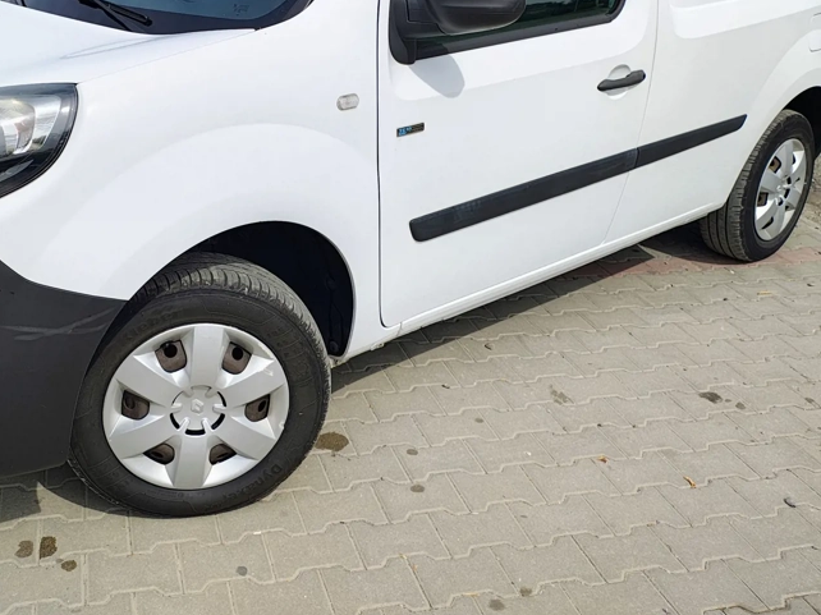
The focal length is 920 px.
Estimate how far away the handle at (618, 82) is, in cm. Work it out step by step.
Edges: (596, 88), (646, 74)
True size ≈ 14.8 cm
Size in the image = √((646 - 596)² + (88 - 74)²) = 52 px
Distance from the camera = focal length × true size / size in the image = 920 × 14.8 / 52 = 261.8 cm
